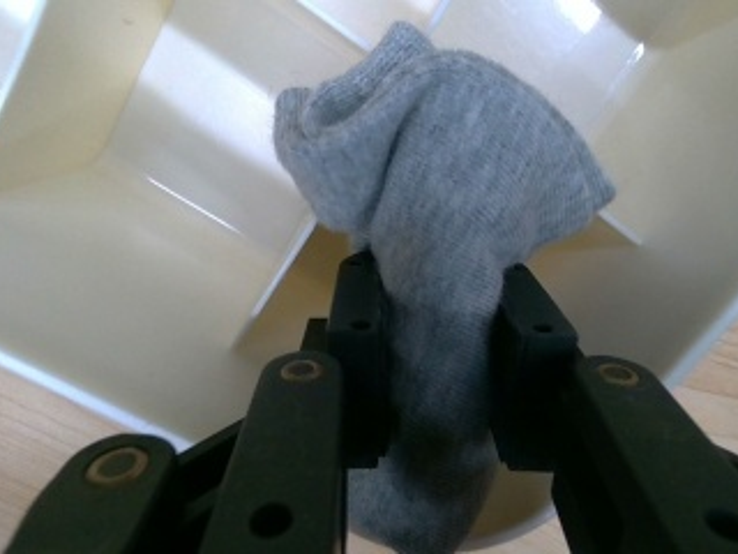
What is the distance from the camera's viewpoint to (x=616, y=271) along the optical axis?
10.0 centimetres

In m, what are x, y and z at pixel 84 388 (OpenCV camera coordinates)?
(-0.042, 0.017, 0.076)

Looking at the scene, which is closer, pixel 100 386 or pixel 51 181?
pixel 100 386

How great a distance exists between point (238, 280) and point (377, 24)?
0.075 meters

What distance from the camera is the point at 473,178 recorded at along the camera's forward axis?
3.14 inches

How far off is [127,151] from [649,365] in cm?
13.4

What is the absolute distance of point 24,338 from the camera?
0.078 metres

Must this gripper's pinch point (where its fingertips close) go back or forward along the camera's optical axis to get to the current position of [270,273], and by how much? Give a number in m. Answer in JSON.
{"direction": "forward", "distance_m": 0.033}

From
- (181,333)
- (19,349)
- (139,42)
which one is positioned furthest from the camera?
(139,42)

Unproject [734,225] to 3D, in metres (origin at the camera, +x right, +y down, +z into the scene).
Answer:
(0.059, -0.008, 0.078)

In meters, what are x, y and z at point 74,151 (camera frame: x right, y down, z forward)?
(-0.072, -0.031, 0.124)

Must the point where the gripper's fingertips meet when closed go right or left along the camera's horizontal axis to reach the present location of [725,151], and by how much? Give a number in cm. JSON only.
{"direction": "right", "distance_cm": 5.3}

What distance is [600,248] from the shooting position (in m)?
0.108

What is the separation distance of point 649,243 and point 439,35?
0.075 meters

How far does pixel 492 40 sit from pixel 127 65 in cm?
9.2

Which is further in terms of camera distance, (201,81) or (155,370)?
(201,81)

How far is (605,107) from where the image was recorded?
0.439 feet

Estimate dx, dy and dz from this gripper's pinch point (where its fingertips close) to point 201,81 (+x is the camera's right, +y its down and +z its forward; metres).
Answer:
(-0.057, -0.058, 0.021)

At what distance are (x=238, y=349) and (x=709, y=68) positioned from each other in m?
0.120

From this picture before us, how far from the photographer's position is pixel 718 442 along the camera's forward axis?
0.566 ft

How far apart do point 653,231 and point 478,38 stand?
6.8cm

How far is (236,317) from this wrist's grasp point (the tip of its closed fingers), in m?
0.044

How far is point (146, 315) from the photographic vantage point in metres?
0.099

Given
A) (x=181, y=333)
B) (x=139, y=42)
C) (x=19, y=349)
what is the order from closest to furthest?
(x=19, y=349) < (x=181, y=333) < (x=139, y=42)

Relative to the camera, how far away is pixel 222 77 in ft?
0.434

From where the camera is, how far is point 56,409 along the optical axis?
168 mm

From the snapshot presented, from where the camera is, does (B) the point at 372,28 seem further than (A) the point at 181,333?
Yes
